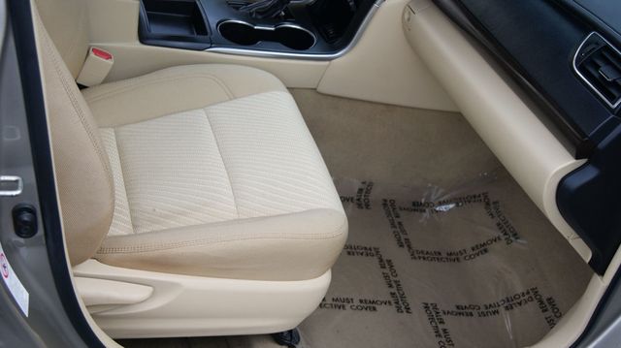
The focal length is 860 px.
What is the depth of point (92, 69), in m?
1.52
